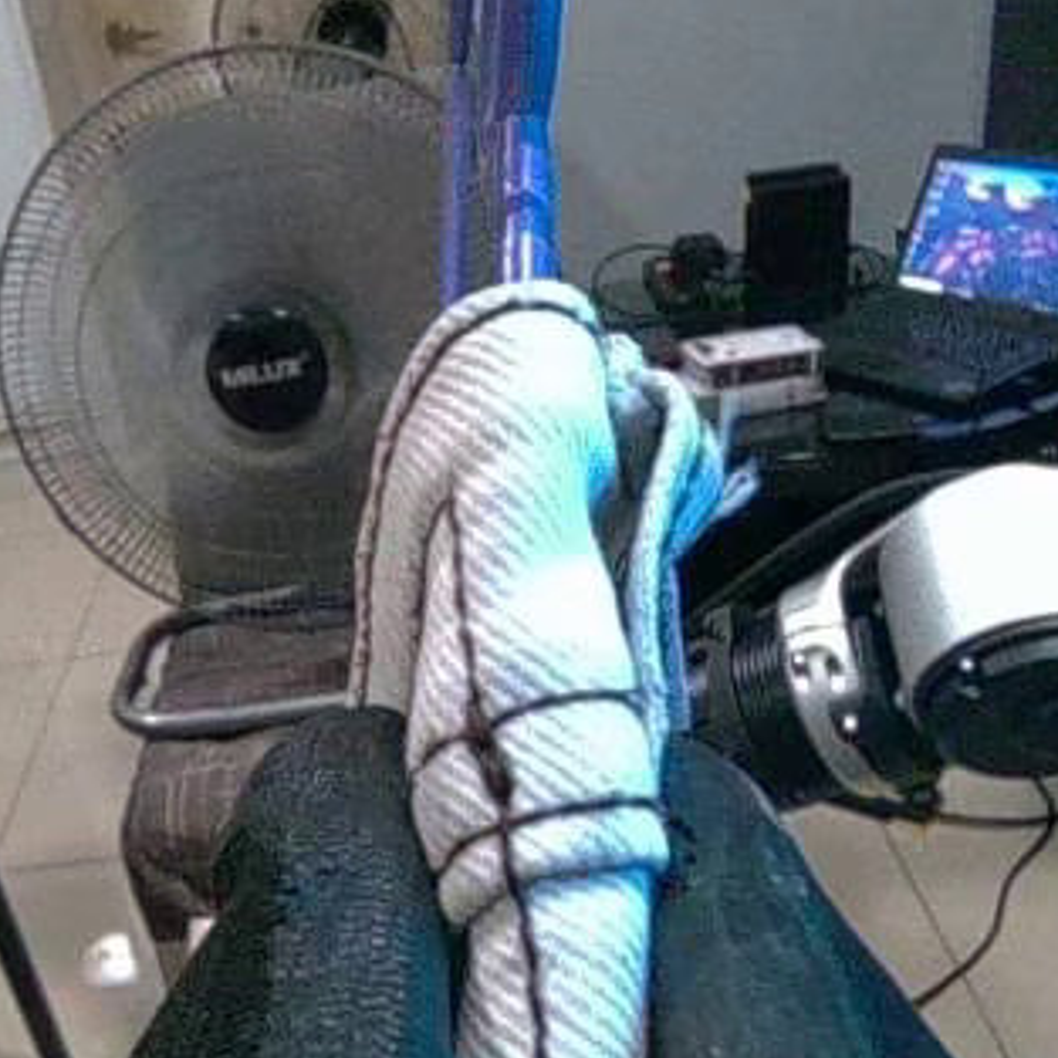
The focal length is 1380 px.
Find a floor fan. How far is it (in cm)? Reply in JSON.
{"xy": [255, 359], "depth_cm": 104.9}
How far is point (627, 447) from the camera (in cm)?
8.9
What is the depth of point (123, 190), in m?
1.040
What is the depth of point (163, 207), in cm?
104.0
